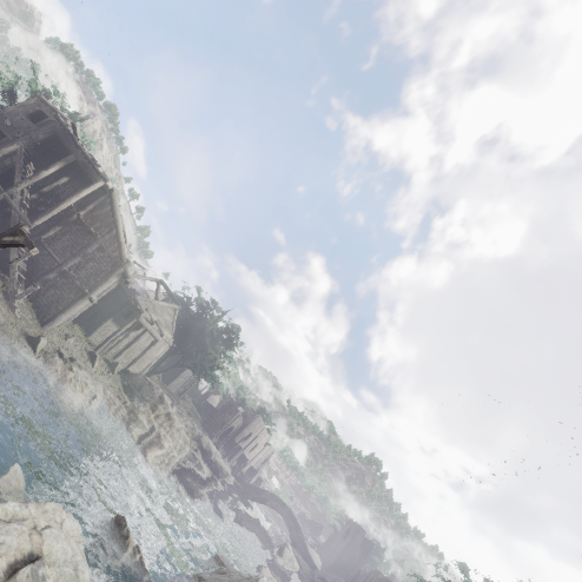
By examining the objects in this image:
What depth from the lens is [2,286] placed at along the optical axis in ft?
69.3

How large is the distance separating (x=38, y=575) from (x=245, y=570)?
28.2 metres

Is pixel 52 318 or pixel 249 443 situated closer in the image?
pixel 52 318

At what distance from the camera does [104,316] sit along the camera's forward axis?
32.9 metres

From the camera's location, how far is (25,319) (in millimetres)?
21829

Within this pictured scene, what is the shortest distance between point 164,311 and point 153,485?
16.7 meters

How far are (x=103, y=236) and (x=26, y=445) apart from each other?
15.2 metres

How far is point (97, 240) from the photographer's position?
83.1 feet

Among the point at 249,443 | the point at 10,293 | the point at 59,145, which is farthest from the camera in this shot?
the point at 249,443

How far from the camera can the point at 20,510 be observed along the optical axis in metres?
8.89

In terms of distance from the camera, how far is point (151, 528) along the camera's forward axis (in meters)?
20.3

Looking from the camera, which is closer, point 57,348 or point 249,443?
point 57,348

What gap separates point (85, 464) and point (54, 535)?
1055cm

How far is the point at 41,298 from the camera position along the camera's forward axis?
2350 centimetres

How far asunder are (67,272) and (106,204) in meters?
5.60

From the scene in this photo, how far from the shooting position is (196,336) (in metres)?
46.4

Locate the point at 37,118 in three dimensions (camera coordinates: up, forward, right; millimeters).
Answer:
(11889, 24781, -17609)

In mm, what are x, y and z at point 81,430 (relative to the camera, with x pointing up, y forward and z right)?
(-8071, 20962, -12214)

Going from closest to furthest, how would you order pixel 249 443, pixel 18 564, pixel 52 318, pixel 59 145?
pixel 18 564 → pixel 52 318 → pixel 59 145 → pixel 249 443

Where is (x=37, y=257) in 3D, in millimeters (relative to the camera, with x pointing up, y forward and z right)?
(2224, 23740, -16887)

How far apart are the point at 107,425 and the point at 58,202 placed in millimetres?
15656

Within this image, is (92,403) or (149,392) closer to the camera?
(92,403)

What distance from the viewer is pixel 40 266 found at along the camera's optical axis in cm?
2372
